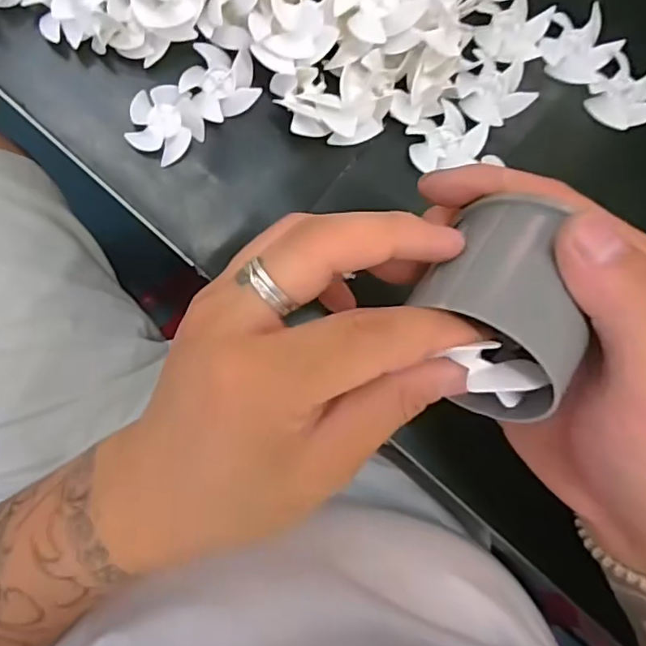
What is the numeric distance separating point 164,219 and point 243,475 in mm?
168

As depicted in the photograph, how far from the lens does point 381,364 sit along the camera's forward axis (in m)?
0.176

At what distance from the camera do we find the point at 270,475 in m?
0.181

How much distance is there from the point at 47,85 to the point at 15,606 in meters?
0.255

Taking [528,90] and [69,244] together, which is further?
[69,244]

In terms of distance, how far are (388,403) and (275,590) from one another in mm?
140

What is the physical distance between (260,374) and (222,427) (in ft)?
0.066

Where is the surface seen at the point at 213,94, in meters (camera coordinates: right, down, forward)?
(-0.060, -0.125, 0.285)

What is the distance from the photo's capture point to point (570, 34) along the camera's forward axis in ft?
1.106

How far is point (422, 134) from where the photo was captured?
315 mm

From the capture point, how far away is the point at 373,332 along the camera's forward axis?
175 mm

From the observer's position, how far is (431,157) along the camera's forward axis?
12.61 inches

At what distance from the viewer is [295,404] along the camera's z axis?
6.72 inches

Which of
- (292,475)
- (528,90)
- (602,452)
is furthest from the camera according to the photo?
(528,90)

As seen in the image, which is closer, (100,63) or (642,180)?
(100,63)

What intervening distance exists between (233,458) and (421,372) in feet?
0.216

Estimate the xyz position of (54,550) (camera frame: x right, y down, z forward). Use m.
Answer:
(-0.106, 0.089, 0.214)

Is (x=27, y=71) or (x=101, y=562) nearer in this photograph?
(x=101, y=562)

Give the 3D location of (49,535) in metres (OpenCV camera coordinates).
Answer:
(-0.111, 0.085, 0.218)

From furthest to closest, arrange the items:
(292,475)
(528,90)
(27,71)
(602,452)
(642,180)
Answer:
(642,180)
(528,90)
(27,71)
(602,452)
(292,475)

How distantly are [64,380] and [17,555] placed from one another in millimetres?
189

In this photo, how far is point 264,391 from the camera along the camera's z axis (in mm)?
168

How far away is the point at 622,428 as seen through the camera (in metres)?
0.193
